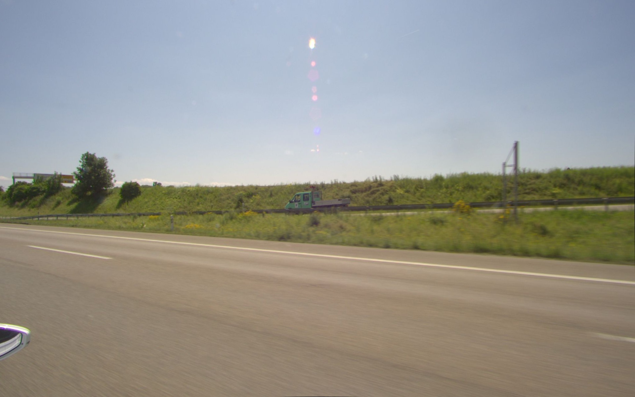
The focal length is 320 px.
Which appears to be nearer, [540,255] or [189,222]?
[540,255]

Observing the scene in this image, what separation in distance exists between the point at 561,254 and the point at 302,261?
7.85 meters

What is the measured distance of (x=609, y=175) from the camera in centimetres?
2617

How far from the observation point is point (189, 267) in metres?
8.27

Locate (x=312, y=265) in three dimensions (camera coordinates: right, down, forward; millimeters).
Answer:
(-150, 1543, 8559)

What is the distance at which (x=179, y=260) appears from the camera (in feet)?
31.0

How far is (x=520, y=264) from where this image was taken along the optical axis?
8.83m

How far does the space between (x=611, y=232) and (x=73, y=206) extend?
2827 inches

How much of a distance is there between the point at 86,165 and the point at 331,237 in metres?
59.8

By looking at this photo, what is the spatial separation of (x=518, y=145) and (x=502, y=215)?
3402 mm

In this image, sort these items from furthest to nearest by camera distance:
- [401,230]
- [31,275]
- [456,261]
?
[401,230] → [456,261] → [31,275]

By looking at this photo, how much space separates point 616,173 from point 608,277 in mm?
26291

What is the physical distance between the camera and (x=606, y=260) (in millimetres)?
9228

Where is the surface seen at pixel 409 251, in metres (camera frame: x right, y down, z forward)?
(3.27, 1.60, 11.60)

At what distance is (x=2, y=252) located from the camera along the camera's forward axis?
35.2ft

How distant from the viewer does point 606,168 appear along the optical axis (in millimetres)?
27144

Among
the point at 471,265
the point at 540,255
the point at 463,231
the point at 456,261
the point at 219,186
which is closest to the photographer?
the point at 471,265

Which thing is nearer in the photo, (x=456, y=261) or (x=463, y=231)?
(x=456, y=261)

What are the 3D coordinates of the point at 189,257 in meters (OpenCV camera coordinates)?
(-3.92, 1.55, 9.90)

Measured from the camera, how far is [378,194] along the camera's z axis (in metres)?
34.3

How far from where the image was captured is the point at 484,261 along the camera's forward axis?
9212mm

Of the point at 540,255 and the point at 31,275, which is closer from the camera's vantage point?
the point at 31,275

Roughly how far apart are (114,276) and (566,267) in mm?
10993
